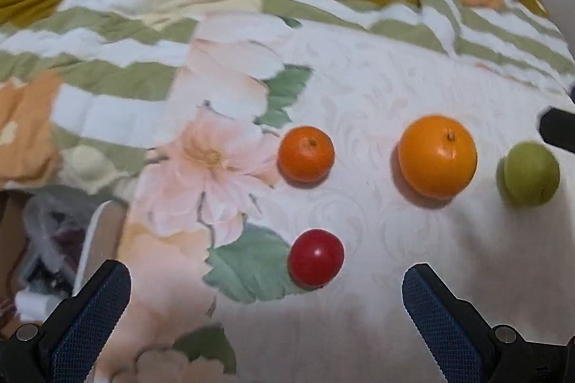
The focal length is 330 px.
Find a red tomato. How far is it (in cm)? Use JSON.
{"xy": [315, 258], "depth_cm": 17.3}
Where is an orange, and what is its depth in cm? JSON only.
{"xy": [438, 156], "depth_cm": 18.5}
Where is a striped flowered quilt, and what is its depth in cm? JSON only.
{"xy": [37, 73], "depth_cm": 46.8}
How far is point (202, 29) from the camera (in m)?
0.269
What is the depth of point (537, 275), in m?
0.196
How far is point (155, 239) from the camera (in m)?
0.193
